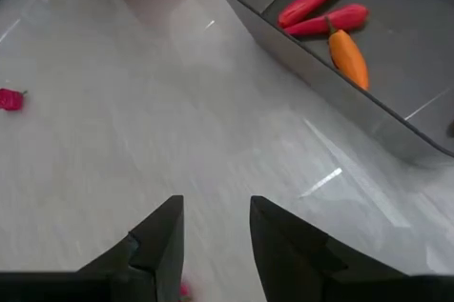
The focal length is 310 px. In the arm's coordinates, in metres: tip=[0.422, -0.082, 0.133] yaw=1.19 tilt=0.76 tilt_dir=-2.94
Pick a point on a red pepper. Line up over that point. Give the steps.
Red pepper: pixel (310, 0)
Where the gripper would land: (289, 219)
Offset right in the picture ≈ 0.032 m
Offset up in the picture ≈ 0.160 m
Picture right, in the arm's axes = (cos(yaw), sin(yaw)) = (cos(1.19), sin(1.19)) = (0.372, 0.928)
Picture up, in the arm's axes = (-sin(yaw), cos(yaw)) = (-0.928, 0.372)
Move = offset right × picture right + offset up × picture up = 0.032 × (0.372, 0.928) + 0.160 × (-0.928, 0.372) = (-0.137, 0.089) m
New position = tip + move = (0.422, -0.082) + (-0.137, 0.089) = (0.285, 0.007) m
Distance to move = √((-0.137)² + 0.089²) = 0.163 m
Already lined up (within 0.02 m)? 0.163 ≥ 0.02, so no
